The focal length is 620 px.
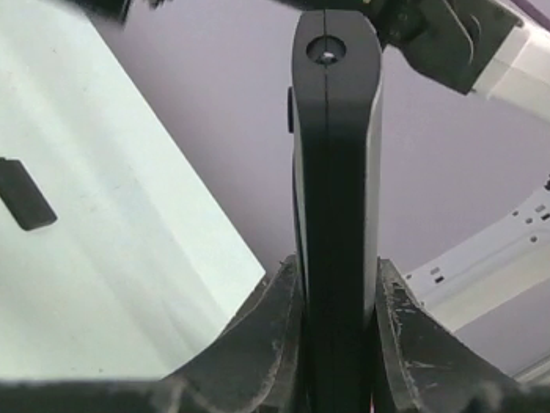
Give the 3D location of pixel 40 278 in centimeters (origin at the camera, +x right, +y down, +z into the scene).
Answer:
(-16.2, 5.0, 45.1)

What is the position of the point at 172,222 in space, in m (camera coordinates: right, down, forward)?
(-0.107, 0.016, 0.672)

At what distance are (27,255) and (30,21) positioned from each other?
1.050 feet

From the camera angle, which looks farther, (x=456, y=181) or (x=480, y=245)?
(x=456, y=181)

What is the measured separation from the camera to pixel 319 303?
9.8cm

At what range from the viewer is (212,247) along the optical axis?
724 mm

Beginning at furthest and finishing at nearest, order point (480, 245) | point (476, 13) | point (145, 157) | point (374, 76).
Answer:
point (145, 157)
point (480, 245)
point (476, 13)
point (374, 76)

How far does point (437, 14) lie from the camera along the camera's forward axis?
0.33 metres

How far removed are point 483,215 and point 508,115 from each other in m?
0.14

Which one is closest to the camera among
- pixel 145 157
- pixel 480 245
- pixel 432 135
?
pixel 480 245

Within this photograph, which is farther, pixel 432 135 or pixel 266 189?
pixel 266 189

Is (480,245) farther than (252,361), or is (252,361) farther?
(480,245)

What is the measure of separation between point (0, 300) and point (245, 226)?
492 mm

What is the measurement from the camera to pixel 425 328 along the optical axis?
0.333ft

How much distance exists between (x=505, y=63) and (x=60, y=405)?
0.38 meters

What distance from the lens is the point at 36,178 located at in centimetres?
51.7

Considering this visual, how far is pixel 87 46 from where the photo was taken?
748 mm

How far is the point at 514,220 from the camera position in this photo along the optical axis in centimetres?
50.3

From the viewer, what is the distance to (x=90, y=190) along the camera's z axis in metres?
0.57

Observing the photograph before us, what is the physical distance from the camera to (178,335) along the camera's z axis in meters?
0.56

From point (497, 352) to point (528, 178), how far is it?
25.4cm

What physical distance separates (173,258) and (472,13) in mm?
392

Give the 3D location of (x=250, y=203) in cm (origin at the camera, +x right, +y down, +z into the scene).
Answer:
(-3.2, -0.5, 87.5)
